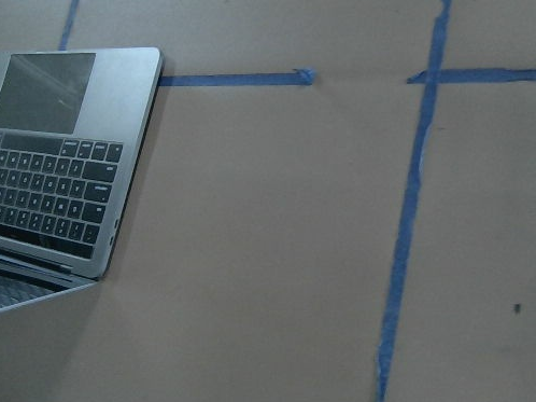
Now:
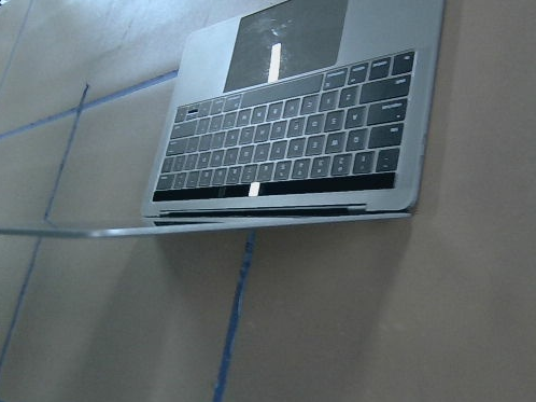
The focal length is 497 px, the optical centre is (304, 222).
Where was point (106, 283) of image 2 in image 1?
out of view
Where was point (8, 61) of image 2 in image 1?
out of view
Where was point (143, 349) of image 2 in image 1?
out of view
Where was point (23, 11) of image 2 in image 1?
out of view
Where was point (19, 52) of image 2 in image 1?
out of view
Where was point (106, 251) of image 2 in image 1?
out of view
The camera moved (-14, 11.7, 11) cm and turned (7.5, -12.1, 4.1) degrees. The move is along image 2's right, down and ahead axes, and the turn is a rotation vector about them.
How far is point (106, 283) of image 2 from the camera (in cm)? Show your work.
In image 1: out of view, so can't triangulate
Depth ≈ 51.9 cm
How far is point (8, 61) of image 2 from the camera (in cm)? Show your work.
In image 1: out of view, so can't triangulate
Depth ≈ 100.7 cm
